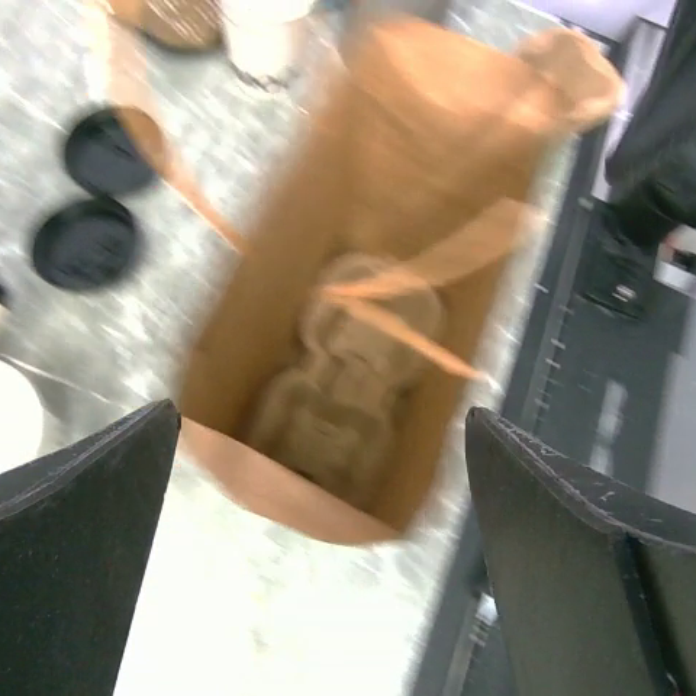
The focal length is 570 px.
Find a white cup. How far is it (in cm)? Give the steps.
Location: (264, 29)
Edges: (226, 42), (306, 42)
Apparent size = 306 - 226 = 80 px
True size: about 7.2 cm
Depth = focal length * true size / apparent size = 570 * 7.2 / 80 = 51.3 cm
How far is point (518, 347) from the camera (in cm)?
52.7
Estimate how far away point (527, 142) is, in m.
0.280
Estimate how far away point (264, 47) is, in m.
0.496
